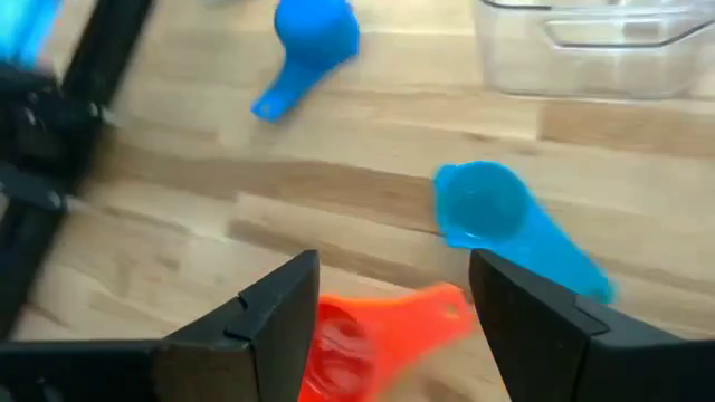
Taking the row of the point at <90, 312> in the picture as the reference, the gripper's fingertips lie above it.
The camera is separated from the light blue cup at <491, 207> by 0.257 metres.
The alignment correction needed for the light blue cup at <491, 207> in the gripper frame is 0.079 metres to the right and 0.037 metres down.
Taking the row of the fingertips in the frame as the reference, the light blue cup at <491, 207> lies above it.
